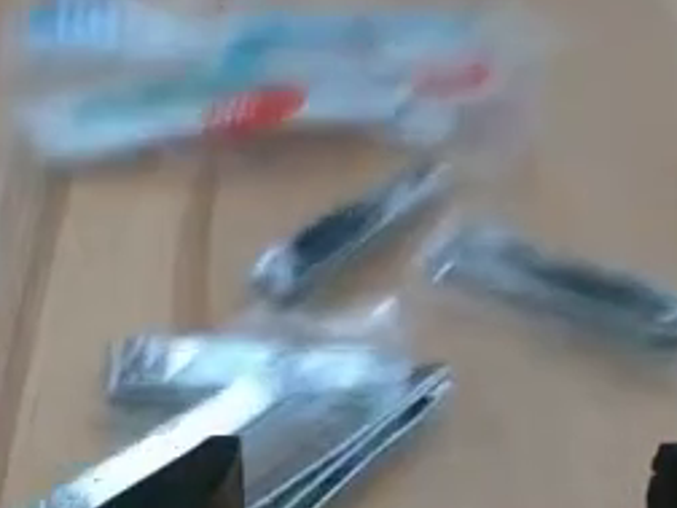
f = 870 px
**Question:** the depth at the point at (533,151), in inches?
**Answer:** Approximately 11.7 inches.

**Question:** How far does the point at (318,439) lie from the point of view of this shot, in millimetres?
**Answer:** Approximately 217 millimetres.

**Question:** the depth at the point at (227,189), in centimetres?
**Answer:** Approximately 28.3 centimetres.

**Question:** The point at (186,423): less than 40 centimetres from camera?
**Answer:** Yes.

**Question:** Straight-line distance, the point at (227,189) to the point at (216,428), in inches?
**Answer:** Approximately 3.7 inches.

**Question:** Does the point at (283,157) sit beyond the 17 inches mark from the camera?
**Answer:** No.

